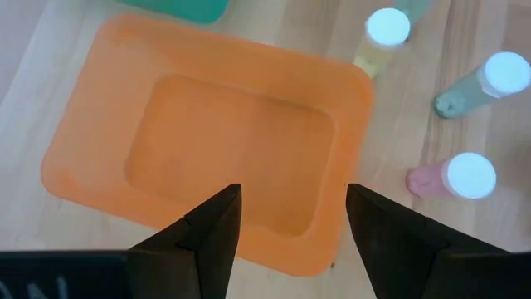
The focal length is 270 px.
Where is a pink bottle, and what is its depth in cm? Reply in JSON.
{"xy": [460, 178], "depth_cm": 15.3}
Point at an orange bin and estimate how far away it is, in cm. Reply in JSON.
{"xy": [205, 110], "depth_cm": 23.6}
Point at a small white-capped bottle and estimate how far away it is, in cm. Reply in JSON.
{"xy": [387, 26], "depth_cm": 17.1}
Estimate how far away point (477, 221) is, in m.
0.206
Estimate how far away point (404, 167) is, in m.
0.216
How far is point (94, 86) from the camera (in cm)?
18.9
